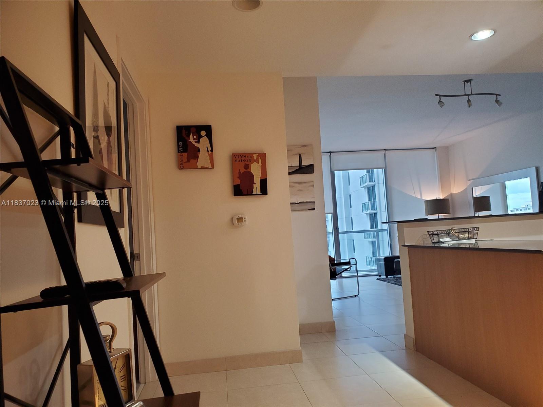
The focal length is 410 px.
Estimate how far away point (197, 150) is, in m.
3.396
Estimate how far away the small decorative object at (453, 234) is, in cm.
329.7
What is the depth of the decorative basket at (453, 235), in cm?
329.7
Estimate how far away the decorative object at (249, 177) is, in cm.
344.7
